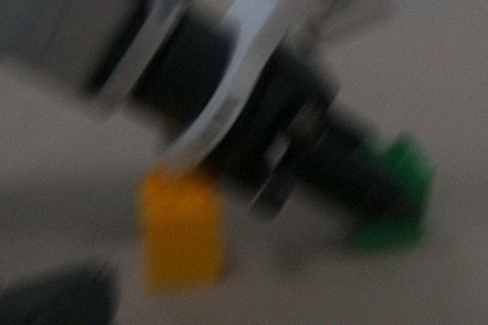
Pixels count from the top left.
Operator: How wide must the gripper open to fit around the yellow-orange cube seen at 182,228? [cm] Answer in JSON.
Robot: {"result_cm": 3.1}
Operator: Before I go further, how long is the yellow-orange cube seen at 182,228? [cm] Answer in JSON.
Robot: {"result_cm": 4.8}
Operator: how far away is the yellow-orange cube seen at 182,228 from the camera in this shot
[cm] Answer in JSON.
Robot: {"result_cm": 31.6}
